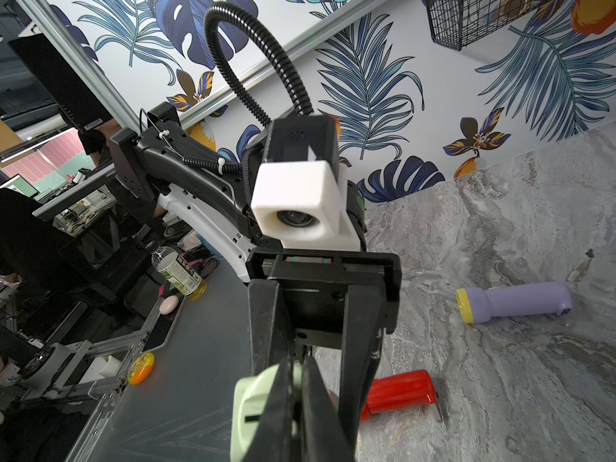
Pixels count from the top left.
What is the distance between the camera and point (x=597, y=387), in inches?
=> About 11.4 inches.
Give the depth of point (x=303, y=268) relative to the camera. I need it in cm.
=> About 15.9 centimetres.
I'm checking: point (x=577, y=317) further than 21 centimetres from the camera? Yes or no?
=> Yes.
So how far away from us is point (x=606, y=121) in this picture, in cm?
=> About 57.0 centimetres.
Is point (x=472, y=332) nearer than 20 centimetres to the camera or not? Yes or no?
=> No.
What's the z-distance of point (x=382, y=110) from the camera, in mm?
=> About 597 millimetres.
